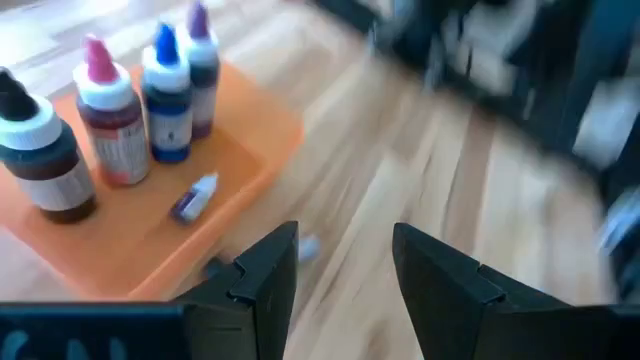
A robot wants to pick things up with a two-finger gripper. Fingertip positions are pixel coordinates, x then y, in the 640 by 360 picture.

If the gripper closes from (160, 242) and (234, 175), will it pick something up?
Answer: Yes

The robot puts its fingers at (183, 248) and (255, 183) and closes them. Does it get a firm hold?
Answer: No

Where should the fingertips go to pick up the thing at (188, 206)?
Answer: [[159, 232], [229, 178]]

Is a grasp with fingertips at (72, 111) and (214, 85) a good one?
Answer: No

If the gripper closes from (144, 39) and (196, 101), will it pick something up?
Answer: Yes

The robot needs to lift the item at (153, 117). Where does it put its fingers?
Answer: [[57, 86], [196, 61]]

